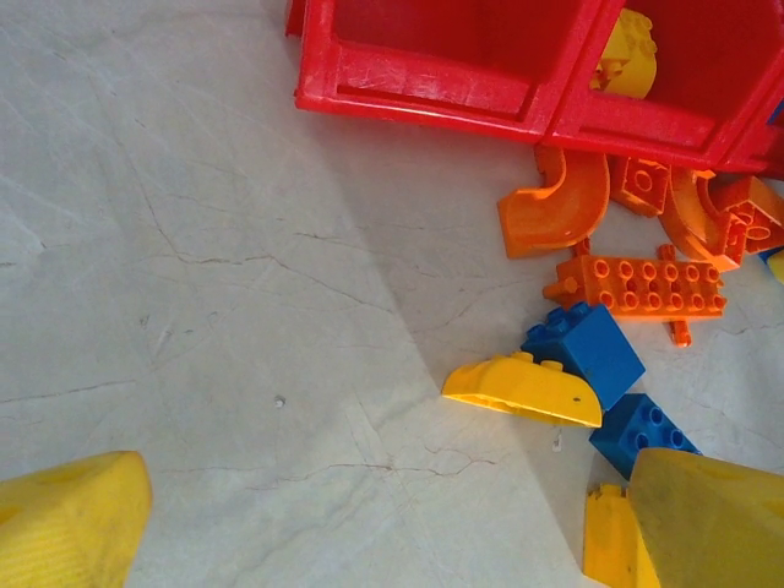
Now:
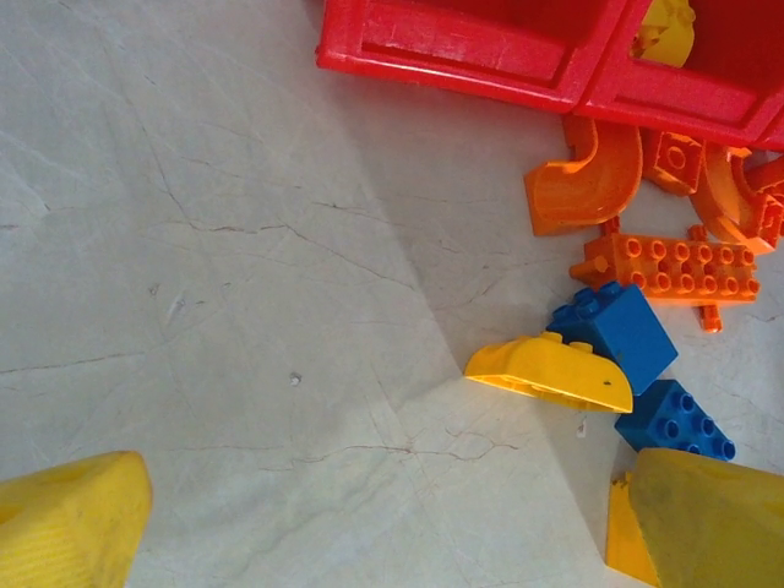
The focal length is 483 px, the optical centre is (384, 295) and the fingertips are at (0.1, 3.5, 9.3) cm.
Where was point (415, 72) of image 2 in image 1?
[389, 111]
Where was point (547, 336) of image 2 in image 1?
[519, 356]
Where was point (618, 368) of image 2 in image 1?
[587, 384]
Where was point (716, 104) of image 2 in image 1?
[677, 131]
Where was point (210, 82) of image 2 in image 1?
[196, 123]
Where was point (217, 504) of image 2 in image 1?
[205, 523]
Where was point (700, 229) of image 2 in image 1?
[668, 248]
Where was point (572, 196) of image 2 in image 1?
[543, 221]
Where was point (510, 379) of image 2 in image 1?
[484, 397]
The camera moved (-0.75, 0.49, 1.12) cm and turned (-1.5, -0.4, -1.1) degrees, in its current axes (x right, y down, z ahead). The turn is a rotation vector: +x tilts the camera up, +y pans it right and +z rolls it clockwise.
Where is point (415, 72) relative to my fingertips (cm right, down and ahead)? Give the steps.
Match in image 1: (389, 111)
Lens distortion: small
With the camera's turn undone = (389, 111) rotated by (1.5, 0.4, 1.1) degrees = (396, 97)
Shift in y = 97 - 72 = 25 px
Pixels from centre = 97 - 295 = -198 px
Depth = (focal length · move down - pixels from centre · move ahead) / shift = (483 · 0.49 - (-198) · 1.12) / 25 = (236.67 - (-221.76)) / 25 = 458.43 / 25 = 18.3 cm
Right of the camera = (x - centre x) · depth / focal length = (415 - 384) · 18.3 / 483 = 1.2 cm
Down from the camera = (y - centre y) · depth / focal length = (72 - 295) · 18.3 / 483 = -8.4 cm
From the fingertips = (right, down, depth) - fingertips = (1.2, -8.4, 18.3) - (0.1, 3.5, 9.3) = (1.1, -11.9, 9.0) cm
Between the fingers? no
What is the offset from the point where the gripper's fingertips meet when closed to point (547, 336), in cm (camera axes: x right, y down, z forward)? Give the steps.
Match in image 1: (519, 356)
Lens distortion: small
With the camera's turn undone = (519, 356) rotated by (1.5, 0.4, 1.1) degrees = (521, 346)
Shift in x = 521 - 547 = -26 px
Pixels from centre = 521 - 384 = 137 px
Depth = (focal length · move right - pixels from centre · move ahead) / shift = (483 · (-0.75) - 137 · 1.12) / (-26) = (-362.25 - 153.44) / (-26) = -515.69 / (-26) = 19.8 cm
Right of the camera = (x - centre x) · depth / focal length = (547 - 384) · 19.8 / 483 = 6.7 cm
Down from the camera = (y - centre y) · depth / focal length = (336 - 295) · 19.8 / 483 = 1.7 cm
From the fingertips = (right, down, depth) - fingertips = (6.7, 1.7, 19.8) - (0.1, 3.5, 9.3) = (6.6, -1.8, 10.5) cm
Between the fingers? no
